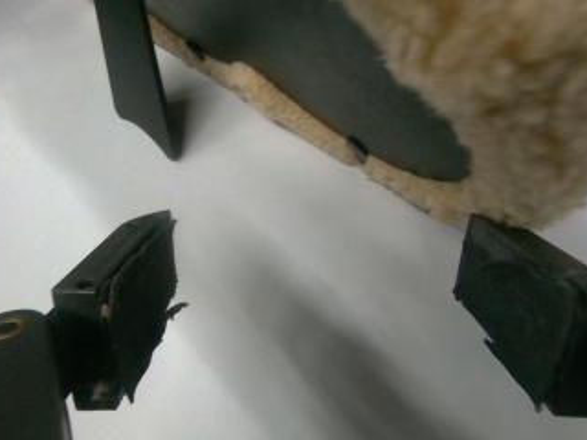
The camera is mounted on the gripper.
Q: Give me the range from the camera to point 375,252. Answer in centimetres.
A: The depth is 14.1 cm.
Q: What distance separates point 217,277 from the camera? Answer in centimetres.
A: Approximately 14.7 cm.
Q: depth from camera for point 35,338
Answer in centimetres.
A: It's 5.9 cm away.
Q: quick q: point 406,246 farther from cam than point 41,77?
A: no
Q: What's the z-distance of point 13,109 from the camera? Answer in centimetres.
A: Estimated at 21.4 cm.
